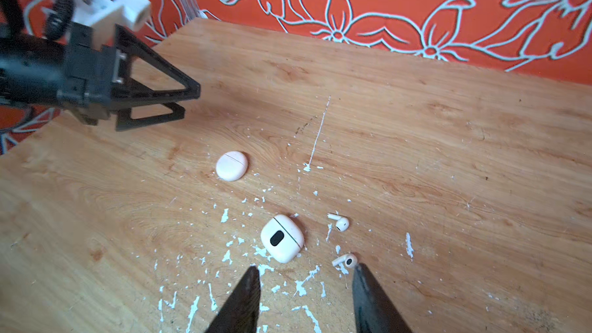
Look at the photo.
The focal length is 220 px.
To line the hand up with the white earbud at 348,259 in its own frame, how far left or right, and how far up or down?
Right 4.8 centimeters; down 14.3 centimeters
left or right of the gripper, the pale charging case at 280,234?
Left
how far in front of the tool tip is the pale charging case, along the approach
14.4 centimeters
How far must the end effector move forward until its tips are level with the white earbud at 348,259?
12.4 centimeters
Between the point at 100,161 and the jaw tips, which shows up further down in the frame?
The jaw tips
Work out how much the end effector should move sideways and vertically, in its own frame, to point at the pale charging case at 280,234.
Left 3.7 centimeters; down 12.6 centimeters
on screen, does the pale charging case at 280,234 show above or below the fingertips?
Above
